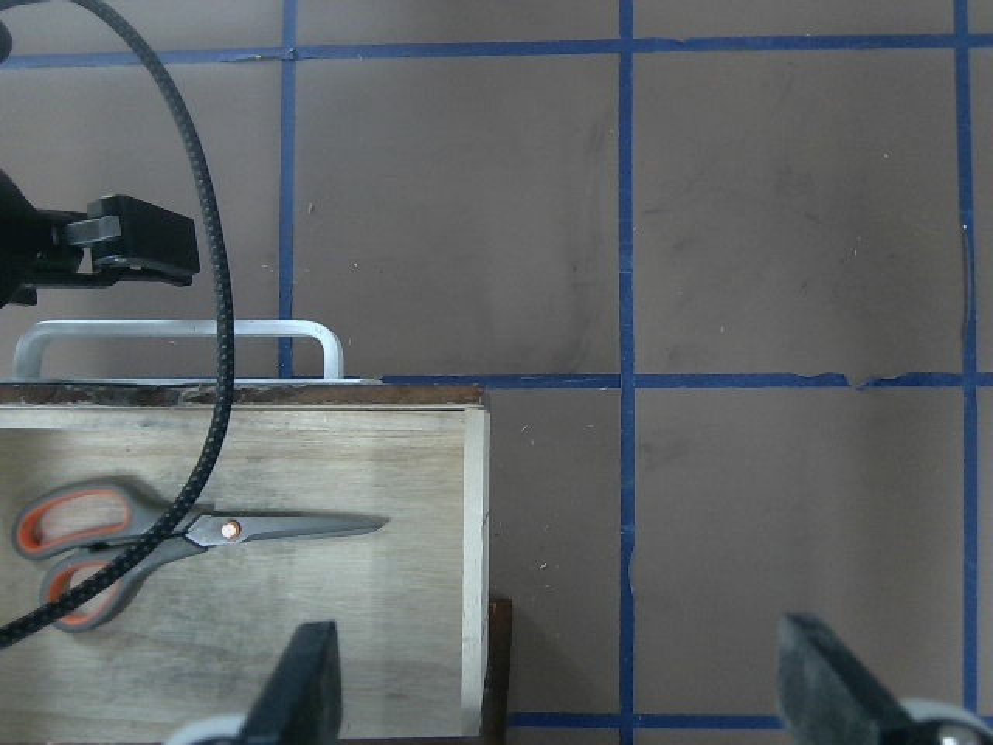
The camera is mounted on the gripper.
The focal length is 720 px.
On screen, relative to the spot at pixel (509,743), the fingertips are higher.
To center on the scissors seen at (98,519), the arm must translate left.
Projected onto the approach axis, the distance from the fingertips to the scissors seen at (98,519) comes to 22.4cm.
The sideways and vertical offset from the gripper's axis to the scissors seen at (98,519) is 23.2cm left and 4.4cm down.
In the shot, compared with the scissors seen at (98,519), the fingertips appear lower.
